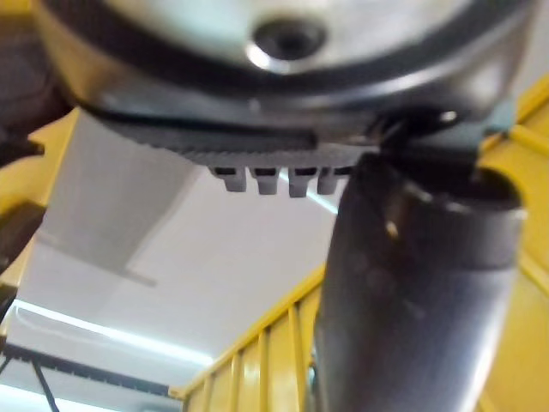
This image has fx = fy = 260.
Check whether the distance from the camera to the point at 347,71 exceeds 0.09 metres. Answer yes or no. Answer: no
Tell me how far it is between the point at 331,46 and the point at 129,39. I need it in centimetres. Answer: approx. 3.3 centimetres
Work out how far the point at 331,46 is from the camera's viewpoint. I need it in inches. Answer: approx. 1.7 inches
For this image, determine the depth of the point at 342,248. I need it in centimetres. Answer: approx. 6.3 centimetres
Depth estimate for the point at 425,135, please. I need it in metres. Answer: approx. 0.052 metres
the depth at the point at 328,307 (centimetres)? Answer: approx. 6.8 centimetres
